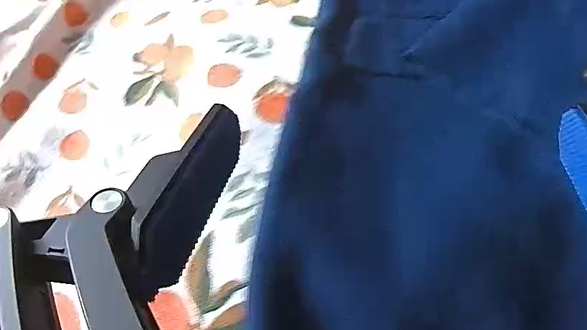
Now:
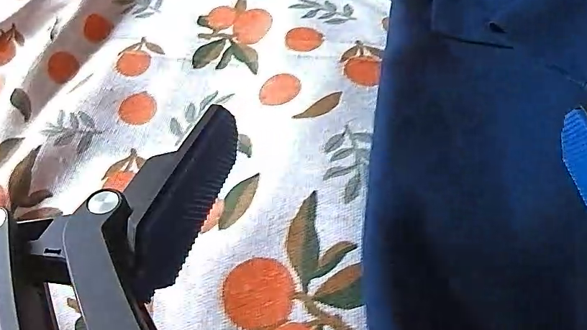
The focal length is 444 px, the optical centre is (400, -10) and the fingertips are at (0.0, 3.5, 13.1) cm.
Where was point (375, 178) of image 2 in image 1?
[267, 220]
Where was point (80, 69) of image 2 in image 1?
[29, 107]
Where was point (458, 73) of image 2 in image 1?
[366, 109]
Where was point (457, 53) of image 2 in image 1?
[369, 87]
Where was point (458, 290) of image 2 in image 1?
[341, 326]
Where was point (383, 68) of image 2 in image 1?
[289, 106]
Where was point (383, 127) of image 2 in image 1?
[280, 168]
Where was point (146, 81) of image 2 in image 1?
[82, 119]
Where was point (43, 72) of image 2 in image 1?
out of view
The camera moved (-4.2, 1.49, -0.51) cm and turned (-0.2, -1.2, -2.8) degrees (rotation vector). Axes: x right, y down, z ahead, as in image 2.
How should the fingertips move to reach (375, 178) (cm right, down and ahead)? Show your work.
Match in image 1: (267, 220)
Lens distortion: too large to triangulate
Depth by eye ≈ 14.3 cm
Right of the camera ≈ -0.8 cm
Down from the camera ≈ 6.5 cm
Offset = (right, down, depth) − fingertips = (-0.8, 6.5, 14.3) − (0.0, 3.5, 13.1) = (-0.8, 3.0, 1.2) cm
Between the fingers? no
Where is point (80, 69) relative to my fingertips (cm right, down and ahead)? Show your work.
Match in image 1: (29, 107)
Lens distortion: too large to triangulate
Depth by eye ≈ 20.0 cm
Right of the camera ≈ -18.0 cm
Down from the camera ≈ 4.5 cm
Offset = (right, down, depth) − fingertips = (-18.0, 4.5, 20.0) − (0.0, 3.5, 13.1) = (-18.0, 1.0, 6.9) cm
Between the fingers? no
